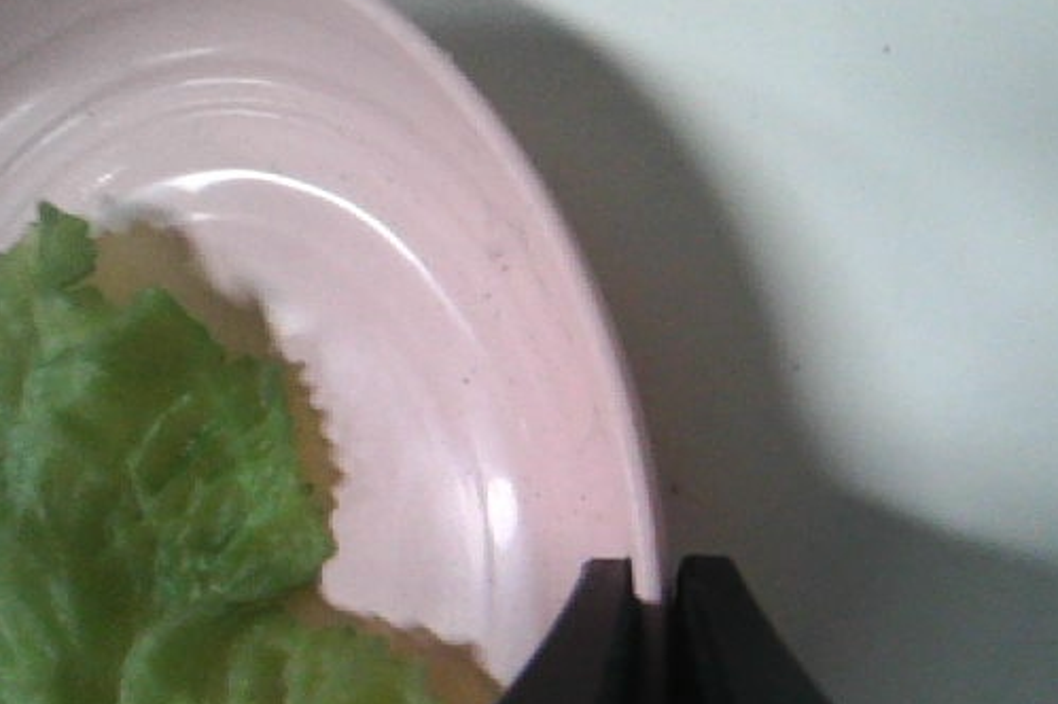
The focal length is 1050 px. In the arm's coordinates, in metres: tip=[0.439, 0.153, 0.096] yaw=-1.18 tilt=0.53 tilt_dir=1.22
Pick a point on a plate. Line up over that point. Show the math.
Plate: at (191, 79)
Going straight down, the gripper lands at: (660, 639)
Offset right in the image ≈ -0.092 m
Offset up in the image ≈ 0.074 m
Image right, in the arm's axes = (cos(yaw), sin(yaw)) = (cos(-1.18), sin(-1.18)) = (0.381, -0.925)
Image up, in the arm's axes = (-sin(yaw), cos(yaw)) = (0.925, 0.381)
Move = offset right × image right + offset up × image up = -0.092 × (0.381, -0.925) + 0.074 × (0.925, 0.381) = (0.033, 0.113) m
Target = tip + move = (0.439, 0.153) + (0.033, 0.113) = (0.472, 0.266) m
Distance to move = √(0.033² + 0.113²) = 0.118 m
Lined up to begin with (within 0.02 m)? 0.118 ≥ 0.02, so no
